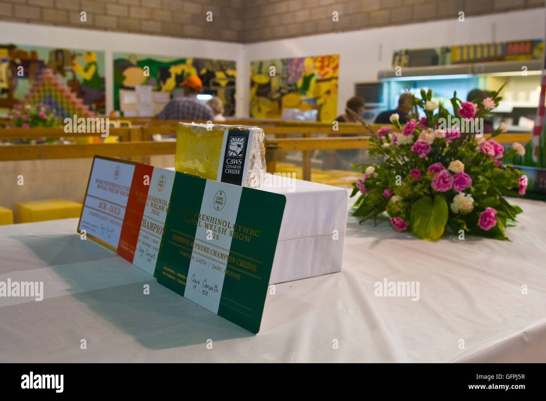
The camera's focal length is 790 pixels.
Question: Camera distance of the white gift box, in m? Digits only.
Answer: 1.34

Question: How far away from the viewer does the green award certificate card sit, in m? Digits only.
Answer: 1.21

